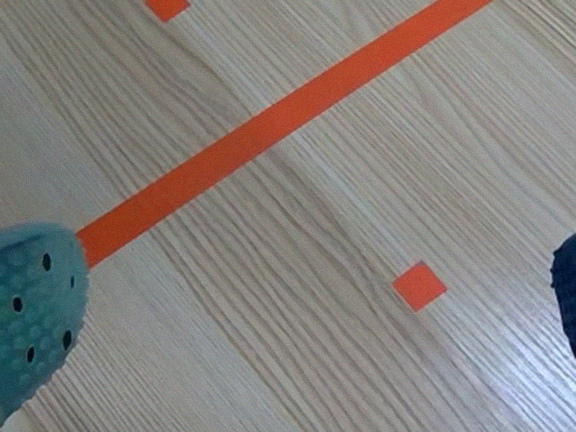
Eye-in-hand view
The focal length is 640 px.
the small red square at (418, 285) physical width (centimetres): 2.0
